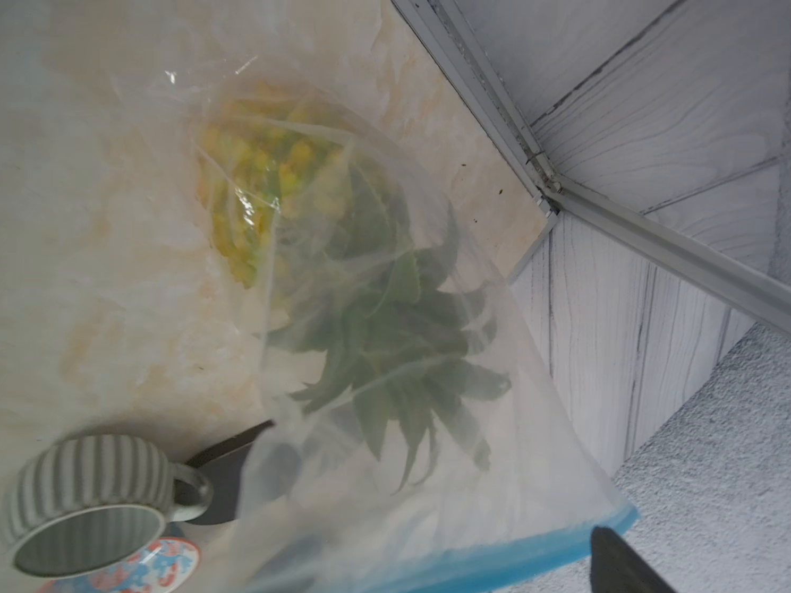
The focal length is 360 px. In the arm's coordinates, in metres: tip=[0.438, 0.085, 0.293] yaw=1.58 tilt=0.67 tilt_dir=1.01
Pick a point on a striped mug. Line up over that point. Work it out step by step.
Striped mug: pixel (90, 503)
Spot straight below the gripper: (229, 168)
Offset right in the picture ≈ -0.175 m
Offset up in the picture ≈ -0.158 m
Picture right, in the arm's axes = (cos(yaw), sin(yaw)) = (cos(1.58), sin(1.58)) = (-0.009, 1.000)
Picture up, in the arm's axes = (-sin(yaw), cos(yaw)) = (-1.000, -0.009)
Move = offset right × picture right + offset up × picture up = -0.175 × (-0.009, 1.000) + (-0.158) × (-1.000, -0.009) = (0.160, -0.174) m
Goal = tip + move = (0.438, 0.085) + (0.160, -0.174) = (0.598, -0.089) m
Length of the move = √(0.160² + (-0.174)²) = 0.236 m
Lined up to begin with (within 0.02 m)? 0.236 ≥ 0.02, so no
